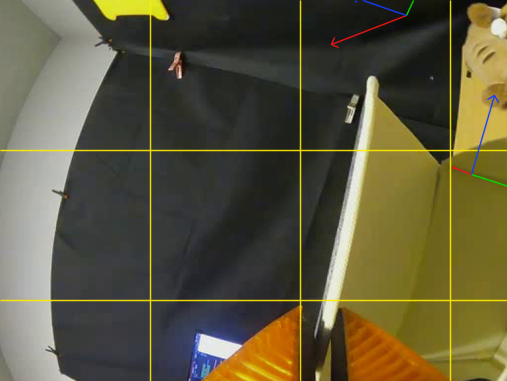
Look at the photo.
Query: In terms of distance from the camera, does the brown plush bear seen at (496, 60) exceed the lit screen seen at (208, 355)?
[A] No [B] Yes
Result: [A]
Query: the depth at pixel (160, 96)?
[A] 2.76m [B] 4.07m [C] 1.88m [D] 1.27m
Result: [D]
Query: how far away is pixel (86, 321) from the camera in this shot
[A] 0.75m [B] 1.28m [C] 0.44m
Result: [B]
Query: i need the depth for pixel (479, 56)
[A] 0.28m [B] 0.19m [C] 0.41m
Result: [C]
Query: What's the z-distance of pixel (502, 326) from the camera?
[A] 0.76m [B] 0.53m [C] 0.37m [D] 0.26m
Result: [D]
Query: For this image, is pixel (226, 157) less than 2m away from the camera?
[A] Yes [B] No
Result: [A]
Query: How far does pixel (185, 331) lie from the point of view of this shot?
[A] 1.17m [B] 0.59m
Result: [A]
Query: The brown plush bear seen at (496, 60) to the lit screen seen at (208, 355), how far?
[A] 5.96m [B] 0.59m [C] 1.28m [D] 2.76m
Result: [C]
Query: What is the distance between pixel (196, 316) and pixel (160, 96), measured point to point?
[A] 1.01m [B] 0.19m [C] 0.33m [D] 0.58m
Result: [A]
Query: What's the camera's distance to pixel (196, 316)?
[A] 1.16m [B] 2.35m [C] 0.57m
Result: [A]
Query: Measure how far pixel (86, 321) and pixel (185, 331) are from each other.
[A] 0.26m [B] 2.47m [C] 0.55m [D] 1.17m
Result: [C]
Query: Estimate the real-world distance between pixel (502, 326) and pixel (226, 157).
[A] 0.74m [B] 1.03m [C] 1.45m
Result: [B]
